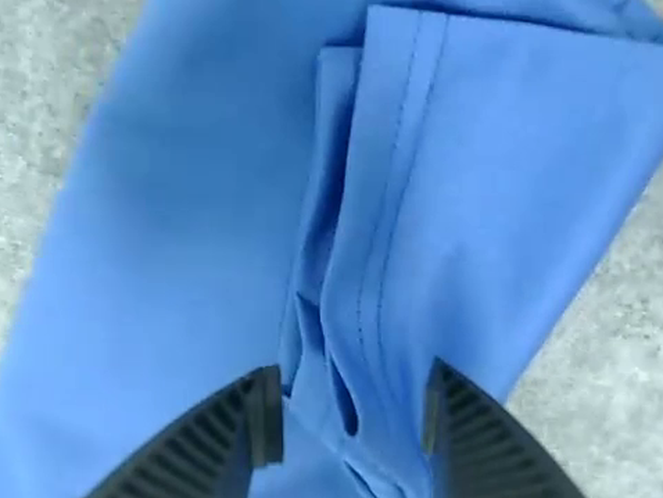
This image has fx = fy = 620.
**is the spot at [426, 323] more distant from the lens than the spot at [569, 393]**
no

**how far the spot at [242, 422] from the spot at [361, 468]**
It comes to 58 mm.

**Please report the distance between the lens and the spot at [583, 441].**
Close to 175 mm.

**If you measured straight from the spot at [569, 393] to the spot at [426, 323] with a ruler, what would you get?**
About 56 mm apart.

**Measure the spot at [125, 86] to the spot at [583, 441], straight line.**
Roughly 152 mm in a straight line.

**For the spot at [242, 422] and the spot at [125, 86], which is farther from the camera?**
It's the spot at [125, 86].

